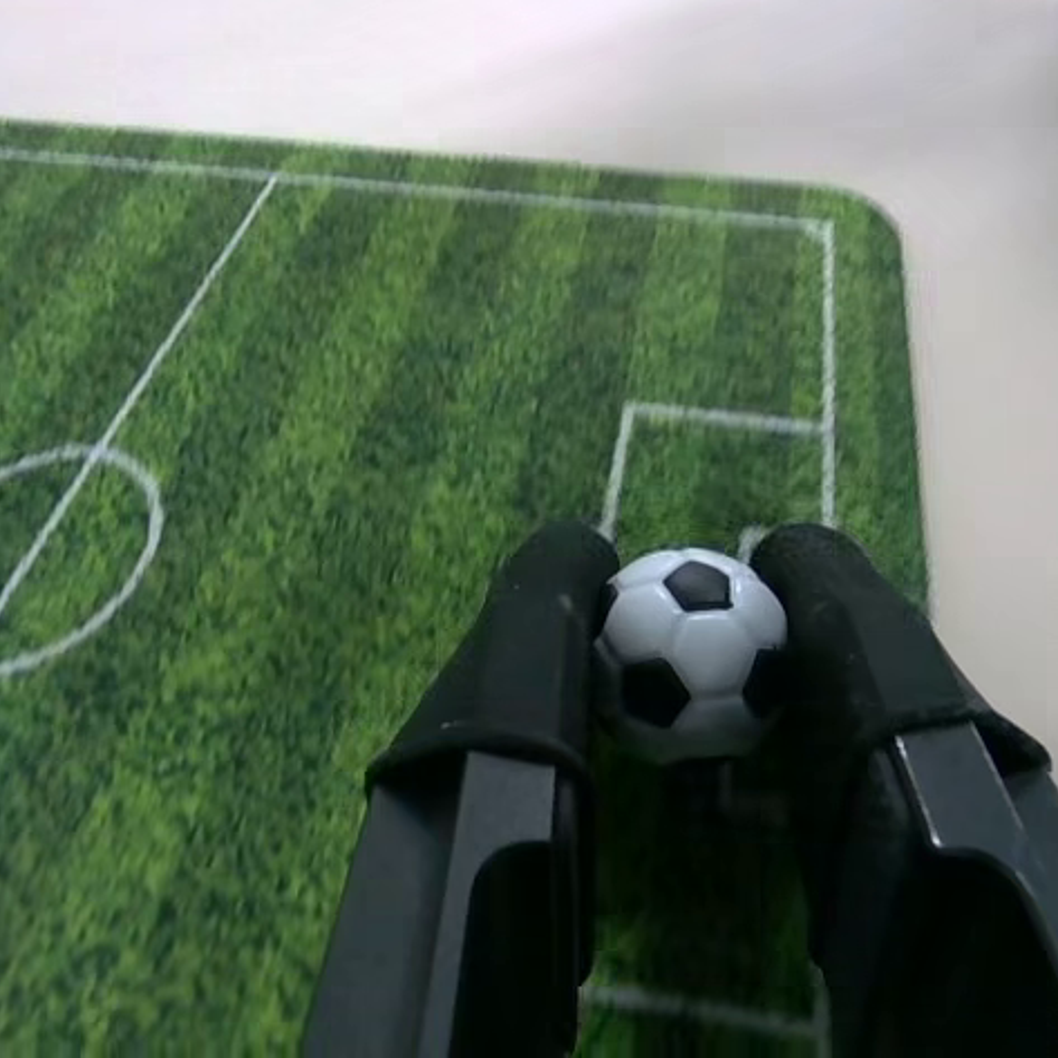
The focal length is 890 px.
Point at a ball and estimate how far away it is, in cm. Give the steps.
Location: (694, 627)
Endpoints: (692, 549), (692, 759)
Apparent size = 759 - 549 = 210 px
Actual size ≈ 2.1 cm
Depth = focal length * actual size / apparent size = 890 * 2.1 / 210 = 8.9 cm
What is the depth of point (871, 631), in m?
0.073
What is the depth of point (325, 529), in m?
0.126
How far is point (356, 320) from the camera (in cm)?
15.5
